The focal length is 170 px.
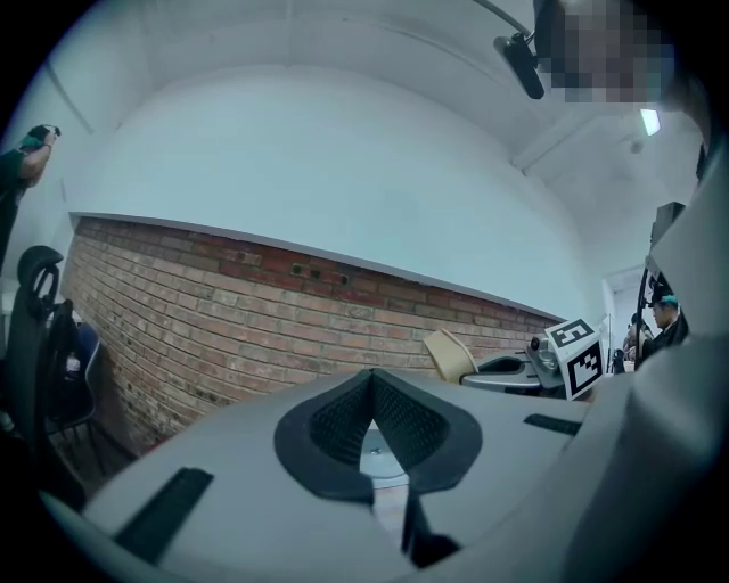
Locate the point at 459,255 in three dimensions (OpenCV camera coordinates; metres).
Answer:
(0.418, -0.151, 0.710)

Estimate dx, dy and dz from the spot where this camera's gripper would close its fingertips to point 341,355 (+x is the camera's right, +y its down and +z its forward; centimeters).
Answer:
(-10.6, 20.7, 53.1)

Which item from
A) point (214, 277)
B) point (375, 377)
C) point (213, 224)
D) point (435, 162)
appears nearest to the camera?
point (375, 377)

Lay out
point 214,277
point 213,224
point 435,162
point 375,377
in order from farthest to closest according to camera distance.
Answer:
point 435,162
point 214,277
point 213,224
point 375,377

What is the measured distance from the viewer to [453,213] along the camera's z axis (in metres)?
0.753

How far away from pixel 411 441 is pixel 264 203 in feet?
2.373

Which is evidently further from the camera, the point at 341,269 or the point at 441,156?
the point at 441,156

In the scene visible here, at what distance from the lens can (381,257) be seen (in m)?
0.608

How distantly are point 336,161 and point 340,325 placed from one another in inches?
27.51

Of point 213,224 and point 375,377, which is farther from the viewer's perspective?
point 213,224

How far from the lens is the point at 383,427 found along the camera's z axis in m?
0.091

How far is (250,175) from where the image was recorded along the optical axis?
21.06 inches

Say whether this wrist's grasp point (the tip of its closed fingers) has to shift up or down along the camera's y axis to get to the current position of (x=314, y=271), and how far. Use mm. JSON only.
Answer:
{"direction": "up", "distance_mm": 124}

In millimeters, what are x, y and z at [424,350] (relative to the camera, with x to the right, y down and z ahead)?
(260, 275, 729)

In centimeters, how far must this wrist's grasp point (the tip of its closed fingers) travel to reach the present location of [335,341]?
57.2

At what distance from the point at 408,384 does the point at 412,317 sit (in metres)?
0.686

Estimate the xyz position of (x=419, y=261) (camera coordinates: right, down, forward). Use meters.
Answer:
(0.207, -0.108, 0.648)

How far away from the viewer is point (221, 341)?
1.767 ft

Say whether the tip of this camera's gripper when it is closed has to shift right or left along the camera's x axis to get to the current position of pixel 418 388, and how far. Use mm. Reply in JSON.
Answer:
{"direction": "right", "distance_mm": 19}

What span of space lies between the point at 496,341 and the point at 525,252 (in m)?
0.633

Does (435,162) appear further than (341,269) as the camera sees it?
Yes

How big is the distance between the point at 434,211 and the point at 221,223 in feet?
2.847

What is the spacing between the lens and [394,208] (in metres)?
0.664

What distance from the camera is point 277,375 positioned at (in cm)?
57.1

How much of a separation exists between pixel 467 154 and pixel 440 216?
76.4 cm

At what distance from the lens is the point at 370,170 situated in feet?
2.212

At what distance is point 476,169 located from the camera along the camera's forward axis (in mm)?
918
